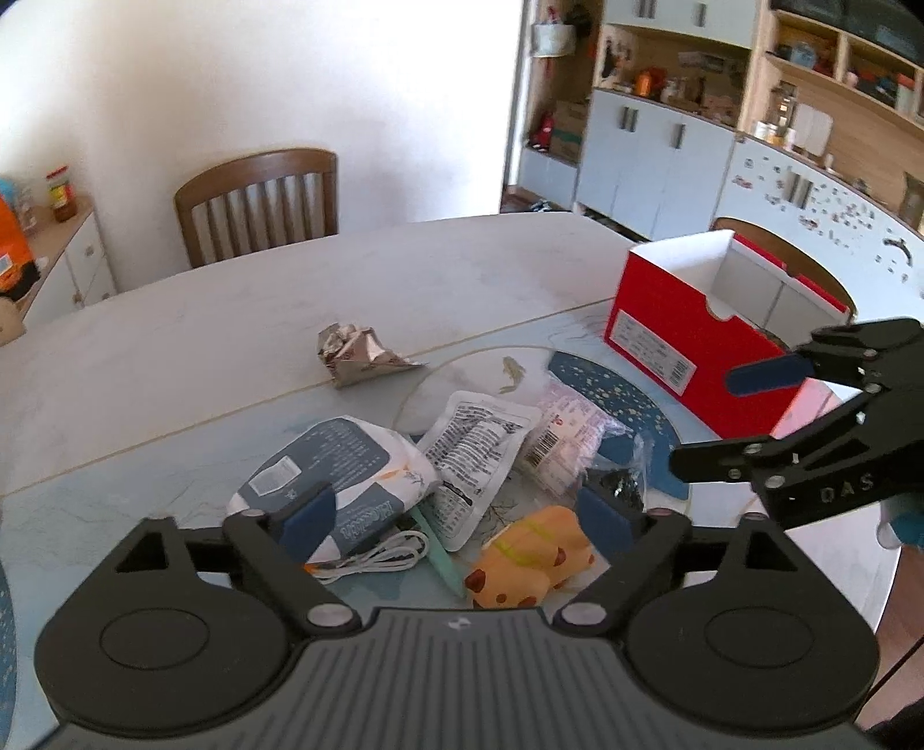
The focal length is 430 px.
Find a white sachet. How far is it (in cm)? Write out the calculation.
Location: (474, 450)
Edge pixels: (421, 438), (502, 485)
Apparent size = √((502 - 421)² + (485 - 438)²) = 94 px
Real size ≈ 6.1 cm
Depth = focal length · real size / apparent size = 430 · 6.1 / 94 = 27.9 cm
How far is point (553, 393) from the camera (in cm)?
30.9
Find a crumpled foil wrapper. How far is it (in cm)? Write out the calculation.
Location: (358, 352)
Edge pixels: (360, 326), (374, 378)
Apparent size = √((374 - 360)² + (378 - 326)²) = 54 px
Real size ≈ 4.3 cm
Depth = focal length · real size / apparent size = 430 · 4.3 / 54 = 34.2 cm
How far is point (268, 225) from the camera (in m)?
1.025
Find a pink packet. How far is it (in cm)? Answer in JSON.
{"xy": [566, 439], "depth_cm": 28.5}
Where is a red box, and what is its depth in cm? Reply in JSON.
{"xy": [688, 341], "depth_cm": 34.6}
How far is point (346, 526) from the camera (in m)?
0.210
